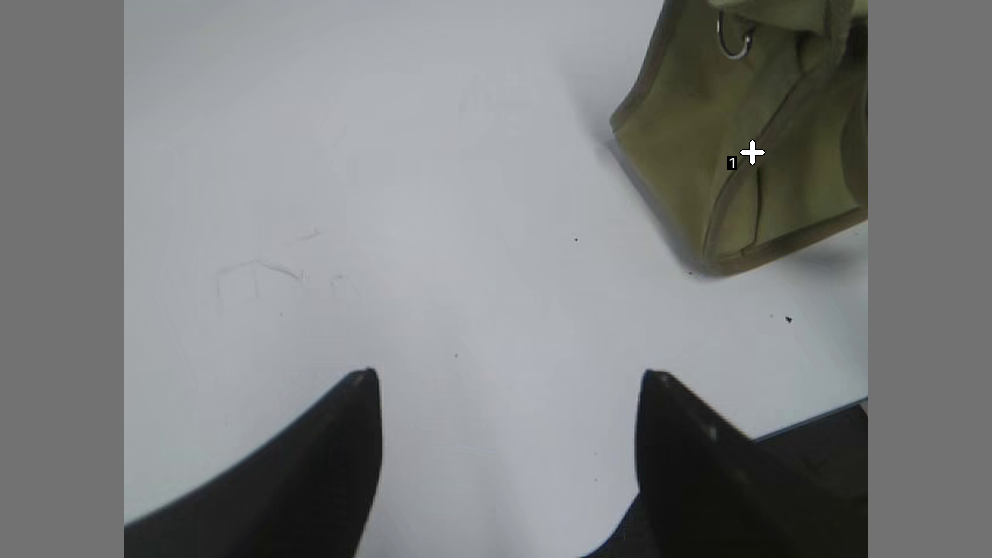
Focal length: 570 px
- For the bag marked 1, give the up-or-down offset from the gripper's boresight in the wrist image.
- That's 0.013 metres up, gripper frame.
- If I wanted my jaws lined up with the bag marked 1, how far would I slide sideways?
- From here, 0.141 metres right.
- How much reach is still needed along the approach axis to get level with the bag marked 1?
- Still 0.225 metres.
